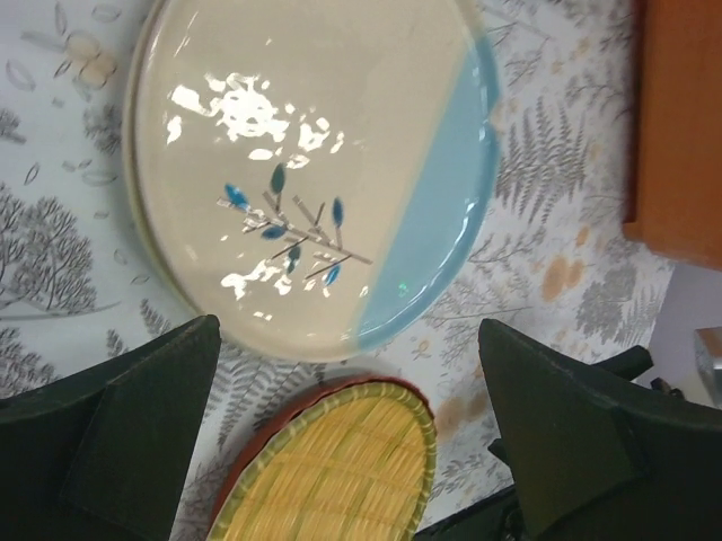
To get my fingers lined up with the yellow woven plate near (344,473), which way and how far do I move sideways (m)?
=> 0.003 to the left
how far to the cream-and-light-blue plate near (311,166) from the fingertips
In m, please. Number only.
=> 0.086
